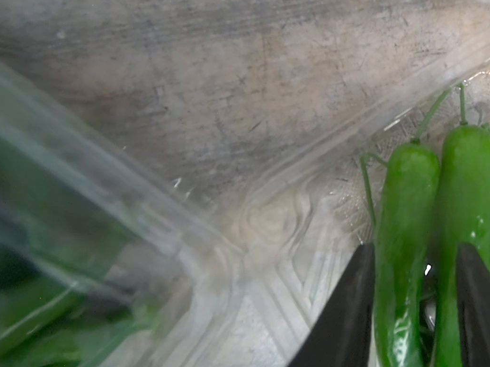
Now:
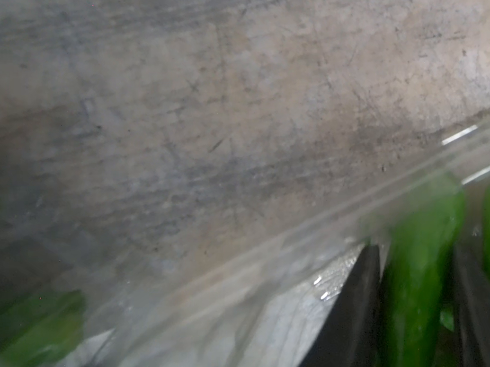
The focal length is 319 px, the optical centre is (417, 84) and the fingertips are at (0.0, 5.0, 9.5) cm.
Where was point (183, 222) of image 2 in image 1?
[224, 186]
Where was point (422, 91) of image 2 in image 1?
[413, 92]
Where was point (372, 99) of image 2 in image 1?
[376, 96]
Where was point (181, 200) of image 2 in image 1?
[224, 169]
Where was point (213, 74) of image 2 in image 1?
[257, 72]
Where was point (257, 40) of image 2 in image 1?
[292, 48]
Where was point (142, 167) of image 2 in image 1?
[196, 140]
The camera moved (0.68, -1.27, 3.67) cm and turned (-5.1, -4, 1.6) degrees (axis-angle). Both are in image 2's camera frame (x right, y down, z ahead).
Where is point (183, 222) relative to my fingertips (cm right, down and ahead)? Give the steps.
Match in image 1: (224, 186)
Lens distortion: small
Without the rotation = (224, 186) rotated by (5.1, 4, -1.6) degrees = (260, 157)
Disparity in x = 260 - 183 = 77 px
Pixels from centre = 260 - 417 = -157 px
Depth = (focal length · move right - pixels from centre · move ahead) / disparity = (319 · 0.68 - (-157) · 3.67) / 77 = (216.92 - (-576.19)) / 77 = 793.11 / 77 = 10.3 cm
Right of the camera ≈ -7.6 cm
Down from the camera ≈ 4.2 cm
Offset = (right, down, depth) - fingertips = (-7.6, 4.2, 10.3) - (0.0, 5.0, 9.5) = (-7.6, -0.8, 0.8) cm
Would closing now pinch that exact spot? no
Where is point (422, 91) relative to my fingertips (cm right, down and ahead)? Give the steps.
Match in image 1: (413, 92)
Lens distortion: small
Without the rotation = (413, 92) rotated by (5.1, 4, -1.6) degrees = (435, 63)
Disparity in y = 63 - 91 = -28 px
Pixels from centre = 63 - 84 = -21 px
Depth = (focal length · move down - pixels from centre · move ahead) / disparity = (319 · (-1.27) - (-21) · 3.67) / (-28) = (-405.13 - (-77.07)) / (-28) = -328.06 / (-28) = 11.7 cm
Right of the camera = (x - centre x) · depth / focal length = (422 - 417) · 11.7 / 319 = 0.2 cm
Down from the camera = (y - centre y) · depth / focal length = (91 - 84) · 11.7 / 319 = 0.3 cm
Offset = (right, down, depth) - fingertips = (0.2, 0.3, 11.7) - (0.0, 5.0, 9.5) = (0.2, -4.7, 2.2) cm
Would closing now pinch that exact spot? no
